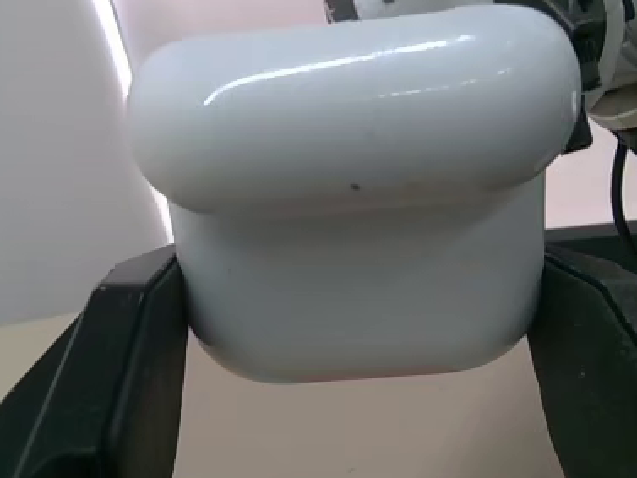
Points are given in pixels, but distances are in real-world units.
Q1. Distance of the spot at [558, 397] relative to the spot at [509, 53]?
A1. About 0.044 metres.

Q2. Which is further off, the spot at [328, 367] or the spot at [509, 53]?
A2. The spot at [328, 367] is the farther one.

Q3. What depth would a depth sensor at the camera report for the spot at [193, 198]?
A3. The camera is 0.077 metres from the spot at [193, 198].

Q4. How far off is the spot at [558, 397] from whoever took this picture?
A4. Roughly 0.086 metres from the viewpoint.

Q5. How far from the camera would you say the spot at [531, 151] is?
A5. Roughly 0.073 metres from the viewpoint.

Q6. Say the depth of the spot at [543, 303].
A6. 0.091 metres or so.

